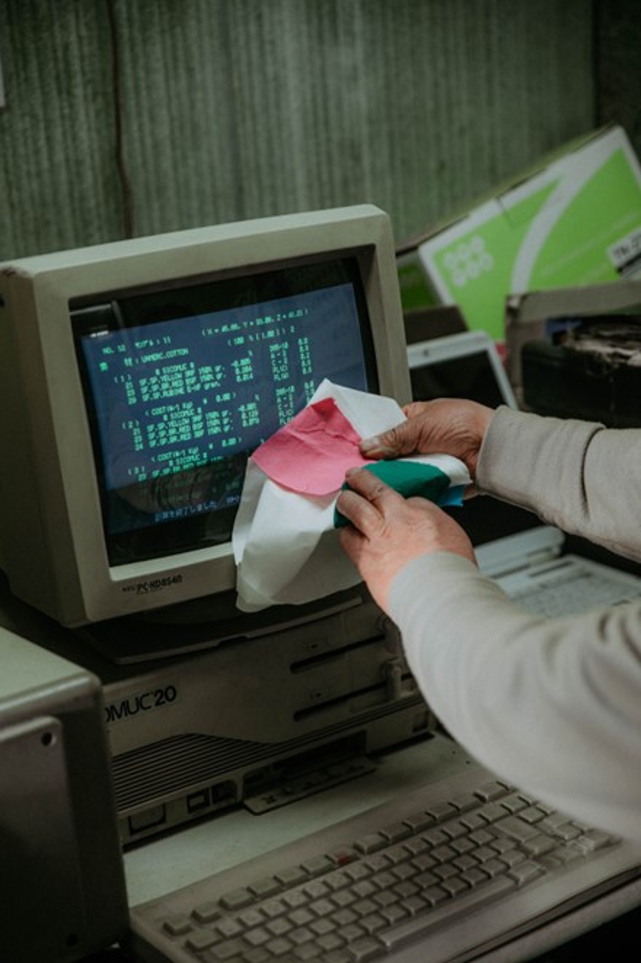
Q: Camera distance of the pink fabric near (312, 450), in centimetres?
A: About 164.1 centimetres
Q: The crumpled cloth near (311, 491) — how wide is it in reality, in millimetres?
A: About 147 millimetres
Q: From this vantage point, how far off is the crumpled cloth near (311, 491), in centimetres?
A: About 160.1 centimetres
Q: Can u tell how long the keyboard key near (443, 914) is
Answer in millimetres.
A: About 118 millimetres
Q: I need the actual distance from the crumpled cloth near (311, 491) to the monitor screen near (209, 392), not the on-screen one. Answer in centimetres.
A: About 12.8 centimetres
